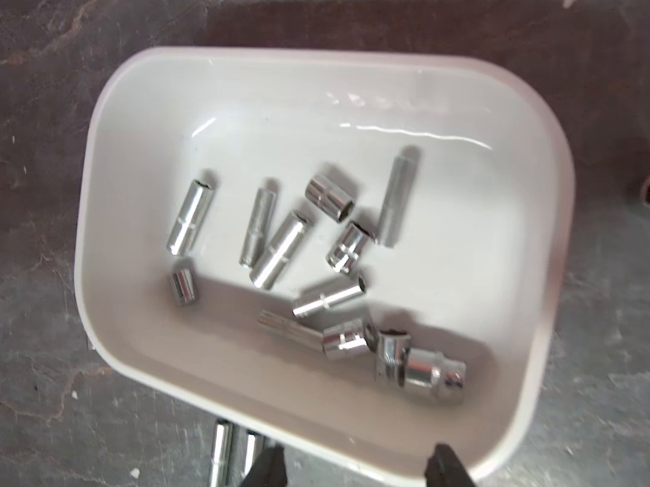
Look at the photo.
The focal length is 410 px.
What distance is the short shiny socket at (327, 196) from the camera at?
Roughly 24.0 cm.
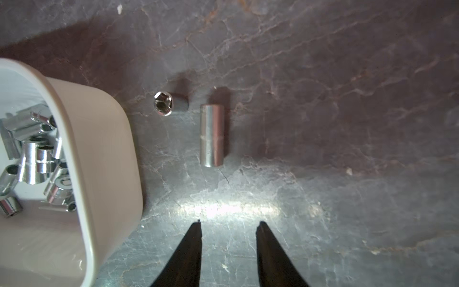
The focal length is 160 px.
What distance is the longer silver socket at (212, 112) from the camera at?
Roughly 12.2 cm.
